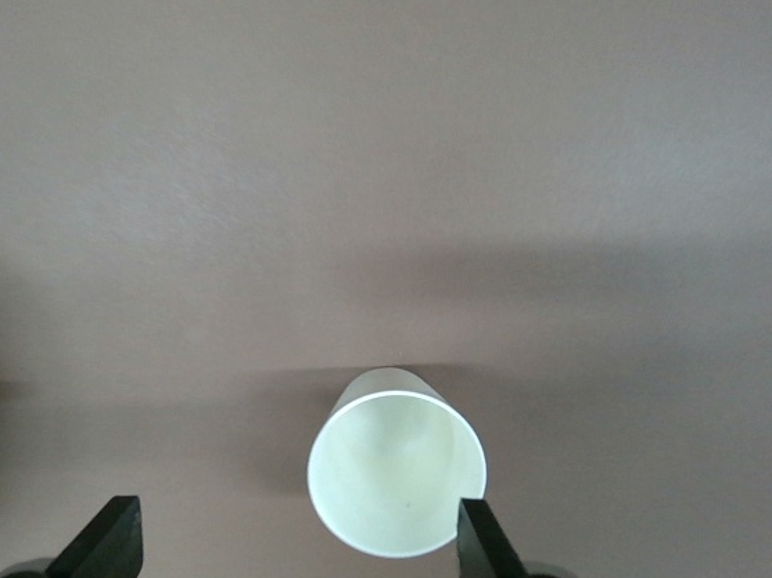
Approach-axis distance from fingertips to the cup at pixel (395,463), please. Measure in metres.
roughly 0.137 m
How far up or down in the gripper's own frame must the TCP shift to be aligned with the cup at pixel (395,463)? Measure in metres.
0.029 m down
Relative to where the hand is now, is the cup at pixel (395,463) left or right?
right
